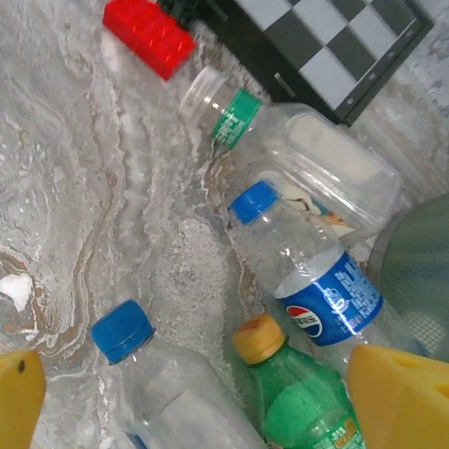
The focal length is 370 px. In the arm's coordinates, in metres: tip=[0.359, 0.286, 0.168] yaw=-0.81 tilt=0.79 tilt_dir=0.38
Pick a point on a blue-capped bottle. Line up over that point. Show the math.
Blue-capped bottle: pixel (158, 387)
Where the gripper would land: (124, 350)
Offset right in the image ≈ 0.017 m
Offset up in the image ≈ -0.017 m
Image right, in the arm's axes = (cos(yaw), sin(yaw)) = (cos(-0.81), sin(-0.81)) = (0.689, -0.724)
Image up, in the arm's axes = (-sin(yaw), cos(yaw)) = (0.724, 0.689)
Move = offset right · image right + offset up · image up = 0.017 · (0.689, -0.724) + (-0.017) · (0.724, 0.689) = (-0.001, -0.024) m
Target = tip + move = (0.359, 0.286) + (-0.001, -0.024) = (0.358, 0.262) m
Distance to move = √((-0.001)² + (-0.024)²) = 0.024 m
Lined up before moving (within 0.02 m)? 0.024 ≥ 0.02, so no
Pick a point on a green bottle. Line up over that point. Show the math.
Green bottle: pixel (295, 410)
Where the gripper would land: (124, 350)
Offset right in the image ≈ 0.096 m
Offset up in the image ≈ -0.035 m
Image right, in the arm's axes = (cos(yaw), sin(yaw)) = (cos(-0.81), sin(-0.81)) = (0.689, -0.724)
Image up, in the arm's axes = (-sin(yaw), cos(yaw)) = (0.724, 0.689)
Move = offset right · image right + offset up · image up = 0.096 · (0.689, -0.724) + (-0.035) · (0.724, 0.689) = (0.041, -0.094) m
Target = tip + move = (0.359, 0.286) + (0.041, -0.094) = (0.400, 0.192) m
Distance to move = √(0.041² + (-0.094)²) = 0.103 m
Lined up before moving (within 0.02 m)? 0.103 ≥ 0.02, so no
